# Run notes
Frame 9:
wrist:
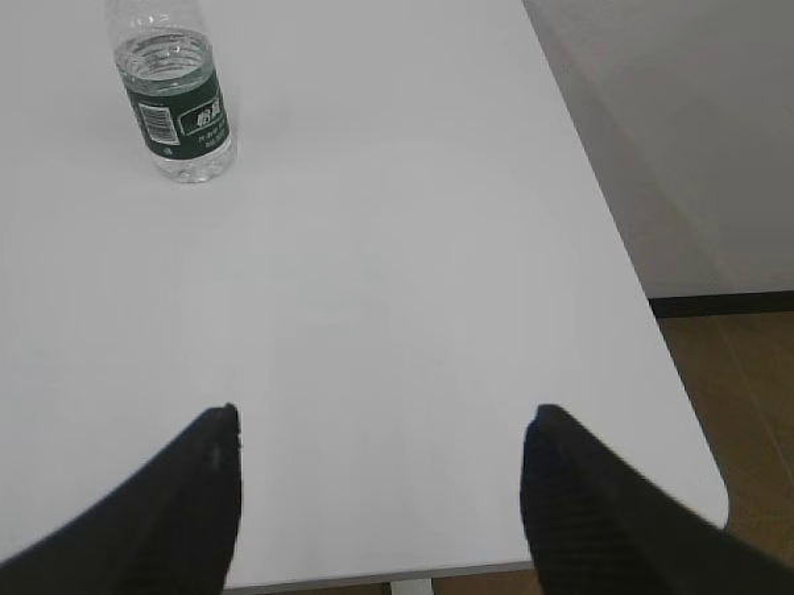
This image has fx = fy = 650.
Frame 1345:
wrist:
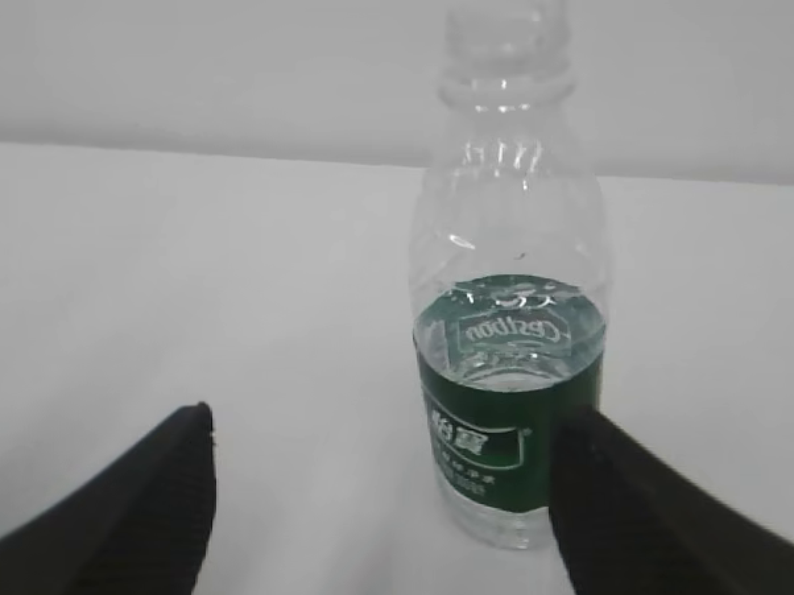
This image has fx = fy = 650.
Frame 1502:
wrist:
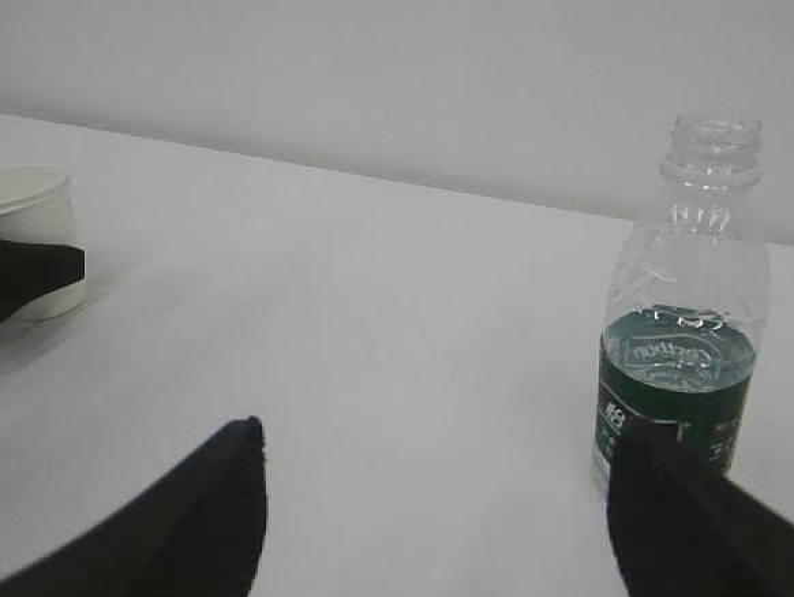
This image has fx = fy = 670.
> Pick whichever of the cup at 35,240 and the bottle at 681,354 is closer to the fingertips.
The bottle
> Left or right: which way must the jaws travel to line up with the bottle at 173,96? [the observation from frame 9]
Left
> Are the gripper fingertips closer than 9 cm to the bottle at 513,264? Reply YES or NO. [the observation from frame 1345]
YES
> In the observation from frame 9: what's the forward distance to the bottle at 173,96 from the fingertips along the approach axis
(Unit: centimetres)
About 32.5 cm
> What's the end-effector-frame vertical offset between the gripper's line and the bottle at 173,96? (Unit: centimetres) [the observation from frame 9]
1.6 cm up
